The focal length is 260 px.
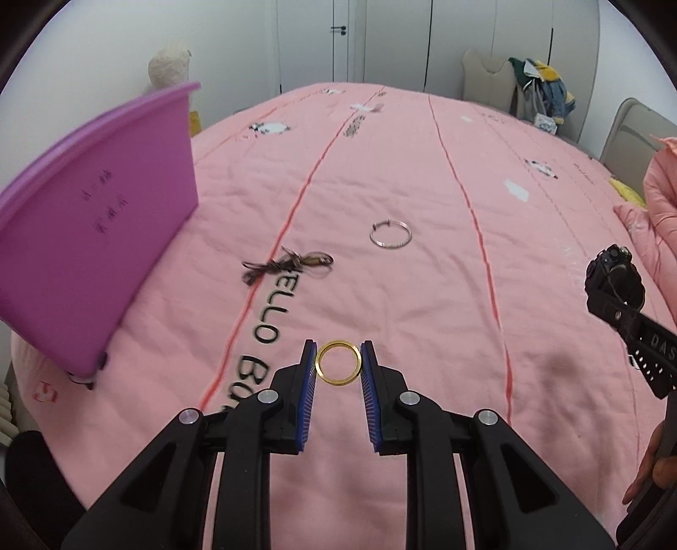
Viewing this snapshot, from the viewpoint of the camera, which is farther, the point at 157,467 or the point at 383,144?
the point at 383,144

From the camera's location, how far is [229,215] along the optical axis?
0.315 m

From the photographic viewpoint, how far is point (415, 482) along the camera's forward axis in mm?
43

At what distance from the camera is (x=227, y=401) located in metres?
0.170

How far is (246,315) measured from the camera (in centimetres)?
22.3

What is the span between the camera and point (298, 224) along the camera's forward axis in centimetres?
30.4

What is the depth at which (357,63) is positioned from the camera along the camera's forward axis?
1.638 m

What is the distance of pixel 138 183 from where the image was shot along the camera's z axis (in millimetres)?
188

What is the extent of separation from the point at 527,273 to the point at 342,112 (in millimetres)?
663

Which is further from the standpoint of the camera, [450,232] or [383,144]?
[383,144]

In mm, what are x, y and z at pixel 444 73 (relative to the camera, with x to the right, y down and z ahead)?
(824, -1643, 1409)

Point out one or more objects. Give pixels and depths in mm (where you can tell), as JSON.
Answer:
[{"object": "gold ring", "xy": [339, 363]}, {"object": "silver bangle", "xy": [390, 235]}, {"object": "purple box", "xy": [97, 237]}, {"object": "pink bedspread", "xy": [423, 296], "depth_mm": 241}]

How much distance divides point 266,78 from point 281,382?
321.8 cm

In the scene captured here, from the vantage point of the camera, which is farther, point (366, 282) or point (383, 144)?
point (383, 144)

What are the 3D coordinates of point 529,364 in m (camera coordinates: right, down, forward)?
(0.180, 0.077, 0.190)

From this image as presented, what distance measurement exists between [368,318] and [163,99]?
296mm

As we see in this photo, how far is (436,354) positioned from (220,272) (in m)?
0.224

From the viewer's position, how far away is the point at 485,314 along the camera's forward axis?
0.747 ft
